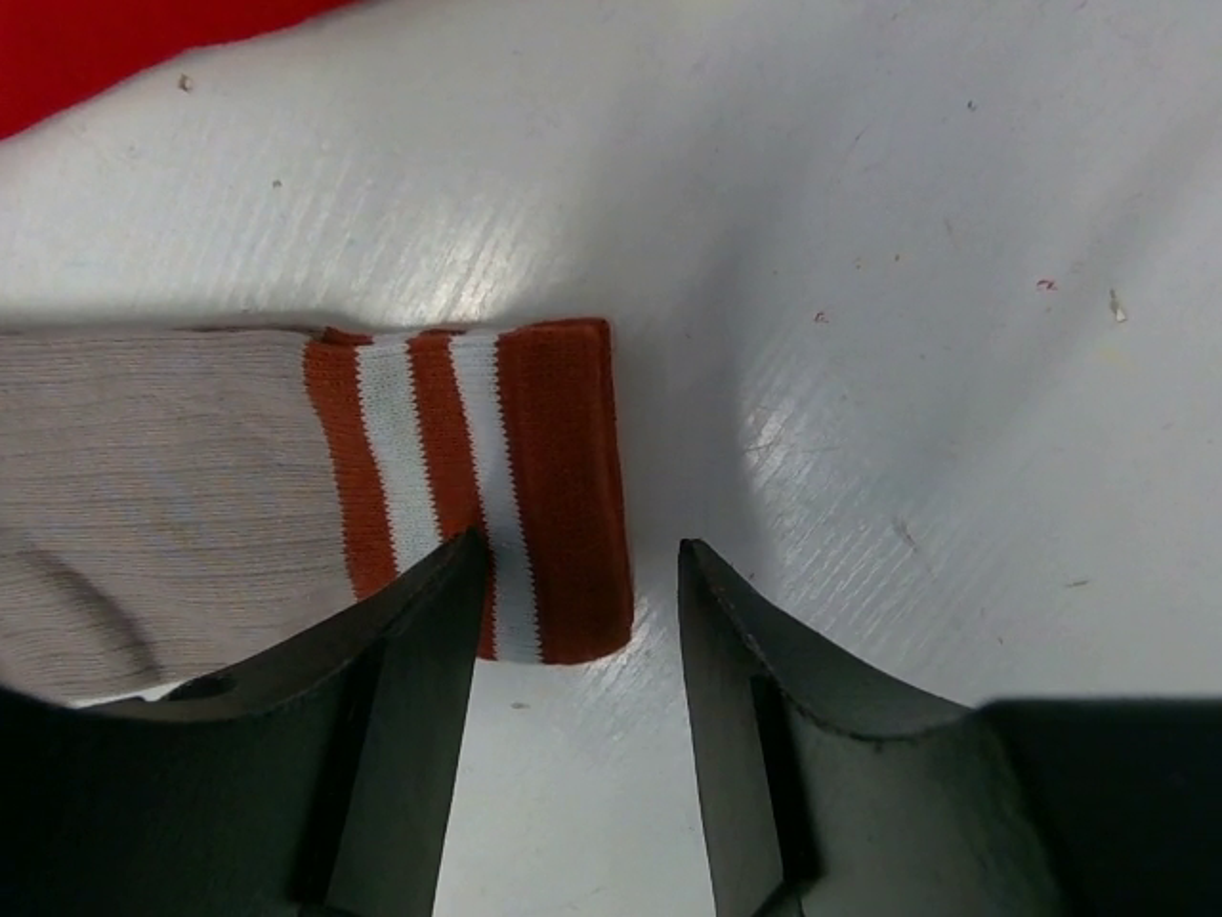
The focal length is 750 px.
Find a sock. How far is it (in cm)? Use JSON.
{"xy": [210, 488], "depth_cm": 15.7}
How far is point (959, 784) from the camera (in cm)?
3.7
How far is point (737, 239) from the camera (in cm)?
14.1
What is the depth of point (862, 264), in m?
0.14
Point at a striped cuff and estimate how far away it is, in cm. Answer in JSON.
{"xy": [455, 430], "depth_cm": 14.0}
